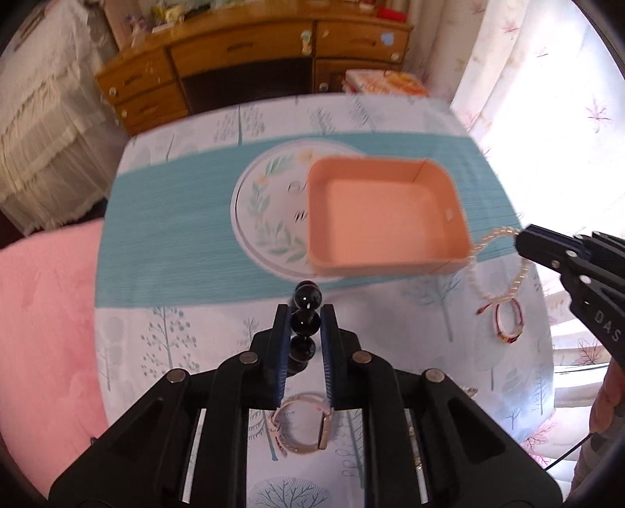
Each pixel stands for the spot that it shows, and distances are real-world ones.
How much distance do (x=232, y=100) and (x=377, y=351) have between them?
0.95 metres

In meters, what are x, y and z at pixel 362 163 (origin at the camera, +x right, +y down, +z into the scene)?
(0.065, -0.096, 0.265)

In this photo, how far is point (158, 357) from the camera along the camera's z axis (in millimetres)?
216

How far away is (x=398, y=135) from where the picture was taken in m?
0.34

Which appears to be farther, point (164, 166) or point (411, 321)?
point (164, 166)

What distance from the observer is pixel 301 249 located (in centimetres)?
26.4

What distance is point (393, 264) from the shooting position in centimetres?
21.3

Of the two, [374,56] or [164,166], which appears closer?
[164,166]

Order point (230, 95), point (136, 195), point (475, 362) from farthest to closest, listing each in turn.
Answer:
point (230, 95) → point (136, 195) → point (475, 362)

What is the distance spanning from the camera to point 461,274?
250 millimetres

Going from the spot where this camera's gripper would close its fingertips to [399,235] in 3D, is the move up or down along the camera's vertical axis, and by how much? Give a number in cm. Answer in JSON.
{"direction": "up", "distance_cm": 4.6}

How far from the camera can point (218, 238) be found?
27.1 centimetres

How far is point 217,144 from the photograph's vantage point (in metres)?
0.33

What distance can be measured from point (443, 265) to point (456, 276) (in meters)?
0.05

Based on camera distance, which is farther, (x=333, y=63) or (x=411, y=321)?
(x=333, y=63)

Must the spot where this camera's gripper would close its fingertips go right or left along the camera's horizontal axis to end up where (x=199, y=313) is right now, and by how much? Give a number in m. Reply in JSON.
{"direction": "left", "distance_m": 0.116}

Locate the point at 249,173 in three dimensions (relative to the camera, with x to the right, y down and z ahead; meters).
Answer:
(-0.076, -0.097, 0.307)

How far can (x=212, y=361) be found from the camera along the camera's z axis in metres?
0.22

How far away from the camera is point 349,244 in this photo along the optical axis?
0.863 ft

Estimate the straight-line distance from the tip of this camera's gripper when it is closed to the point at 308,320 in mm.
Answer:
25

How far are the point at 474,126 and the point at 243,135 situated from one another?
1.854 ft

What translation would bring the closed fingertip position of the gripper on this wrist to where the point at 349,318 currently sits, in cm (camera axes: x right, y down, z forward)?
(4.4, 4.0, 10.5)

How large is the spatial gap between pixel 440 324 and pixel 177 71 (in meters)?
1.00

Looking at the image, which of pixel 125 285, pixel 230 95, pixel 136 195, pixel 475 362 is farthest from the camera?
pixel 230 95

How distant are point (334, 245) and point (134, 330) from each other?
26.6 centimetres

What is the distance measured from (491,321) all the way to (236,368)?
0.31 m

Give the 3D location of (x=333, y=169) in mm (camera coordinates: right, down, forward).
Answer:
(32, -90, 273)
